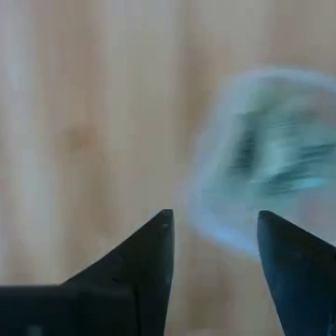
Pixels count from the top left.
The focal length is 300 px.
State the lateral offset of the cup at x=299, y=158 with respect to the gripper tips. Use m. Number only. Use signs: + is right.
+0.059
Tell me the along-axis distance from the gripper's tips to the cup at x=299, y=158. Use m. Number only.
0.085
